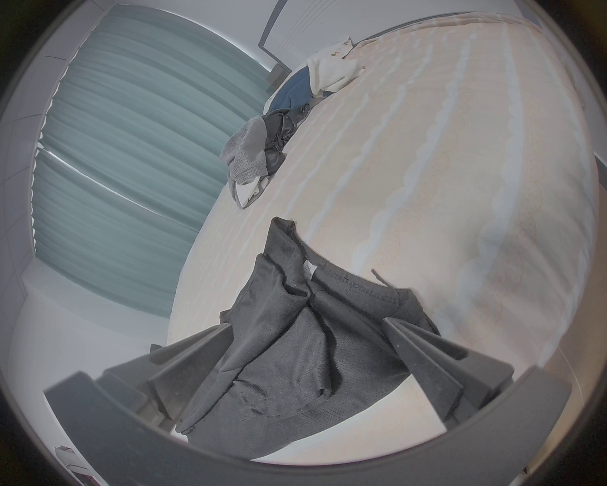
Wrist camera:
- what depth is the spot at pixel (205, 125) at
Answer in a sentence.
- From the viewpoint of this photo, the spot at pixel (205, 125) is 109.0 cm away.
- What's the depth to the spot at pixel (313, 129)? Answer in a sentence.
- The depth of the spot at pixel (313, 129) is 31.6 cm.
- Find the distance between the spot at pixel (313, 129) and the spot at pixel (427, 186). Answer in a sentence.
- The estimated distance from the spot at pixel (427, 186) to the spot at pixel (313, 129) is 30.3 cm.
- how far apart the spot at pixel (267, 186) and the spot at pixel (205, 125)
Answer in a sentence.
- As the crow flies, the spot at pixel (267, 186) to the spot at pixel (205, 125) is 137.4 cm.
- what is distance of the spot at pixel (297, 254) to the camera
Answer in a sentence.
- Relative to the camera, the spot at pixel (297, 254) sits at a depth of 17.4 cm.
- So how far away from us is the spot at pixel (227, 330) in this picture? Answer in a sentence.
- The spot at pixel (227, 330) has a depth from the camera of 8.3 cm.
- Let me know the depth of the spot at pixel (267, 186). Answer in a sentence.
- From where the picture was taken, the spot at pixel (267, 186) is about 36.6 cm away.
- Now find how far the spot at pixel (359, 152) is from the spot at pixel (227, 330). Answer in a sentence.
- The segment joining the spot at pixel (227, 330) and the spot at pixel (359, 152) has a length of 22.0 cm.
